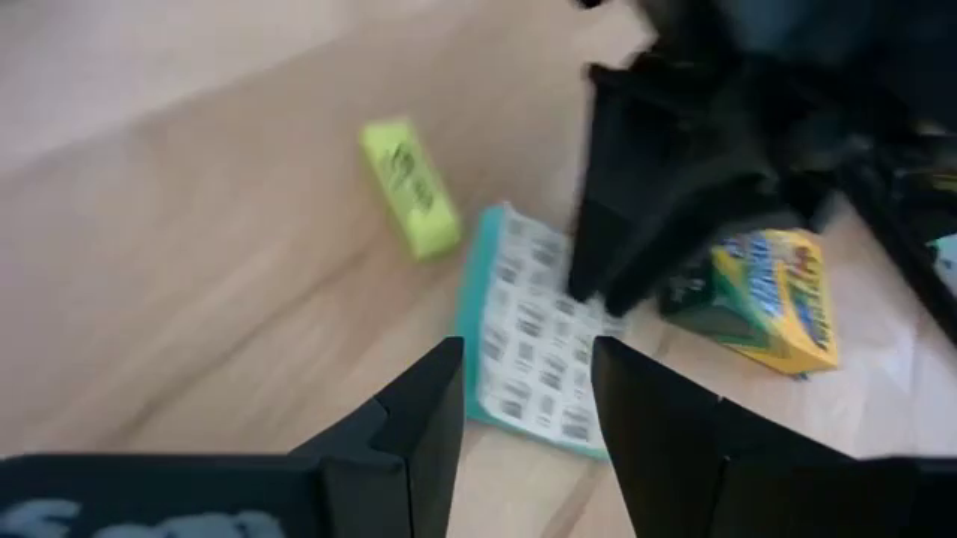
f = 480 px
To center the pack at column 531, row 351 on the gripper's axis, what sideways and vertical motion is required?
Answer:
right: 0.8 cm and down: 3.4 cm
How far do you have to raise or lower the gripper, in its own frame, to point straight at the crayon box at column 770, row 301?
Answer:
down: 3.6 cm
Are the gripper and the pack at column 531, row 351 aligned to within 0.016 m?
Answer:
no
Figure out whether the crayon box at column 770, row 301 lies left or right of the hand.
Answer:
right
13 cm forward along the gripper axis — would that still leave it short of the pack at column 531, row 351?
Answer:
no
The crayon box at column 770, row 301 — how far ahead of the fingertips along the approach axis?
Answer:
10.8 cm
